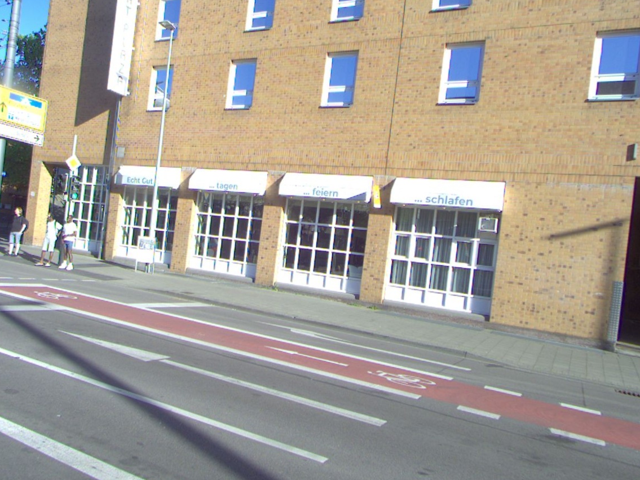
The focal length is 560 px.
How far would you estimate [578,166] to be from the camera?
15633 millimetres

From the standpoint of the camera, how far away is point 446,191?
54.7ft

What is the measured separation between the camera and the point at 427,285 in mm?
17207

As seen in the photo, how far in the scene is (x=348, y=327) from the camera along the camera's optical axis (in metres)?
13.1

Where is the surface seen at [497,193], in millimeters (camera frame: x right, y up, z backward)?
(4839, 1236, -16126)

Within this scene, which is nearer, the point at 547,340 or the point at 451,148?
the point at 547,340

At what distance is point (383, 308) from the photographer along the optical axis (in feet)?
57.2

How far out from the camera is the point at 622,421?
7800 mm

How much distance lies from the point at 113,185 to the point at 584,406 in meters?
19.3

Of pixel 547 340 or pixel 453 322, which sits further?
pixel 453 322

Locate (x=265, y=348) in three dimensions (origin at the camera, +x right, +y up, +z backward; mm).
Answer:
(-900, -1702, -9000)

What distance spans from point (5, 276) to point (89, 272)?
4204mm

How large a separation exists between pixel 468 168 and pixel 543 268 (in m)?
3.36

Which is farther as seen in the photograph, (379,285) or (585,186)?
(379,285)

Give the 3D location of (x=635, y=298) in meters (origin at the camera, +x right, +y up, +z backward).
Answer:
(14.17, -2.55, -27.13)

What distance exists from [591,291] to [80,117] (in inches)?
810

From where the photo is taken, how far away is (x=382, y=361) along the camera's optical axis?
31.2 ft

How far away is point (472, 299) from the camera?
16723 millimetres

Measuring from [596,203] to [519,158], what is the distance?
2257 mm

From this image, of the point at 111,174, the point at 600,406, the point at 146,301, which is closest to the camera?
the point at 600,406

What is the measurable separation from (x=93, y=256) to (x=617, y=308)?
740 inches

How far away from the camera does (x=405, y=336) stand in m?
12.9

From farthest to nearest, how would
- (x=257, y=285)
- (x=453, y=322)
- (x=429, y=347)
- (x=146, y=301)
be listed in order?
(x=257, y=285)
(x=453, y=322)
(x=146, y=301)
(x=429, y=347)
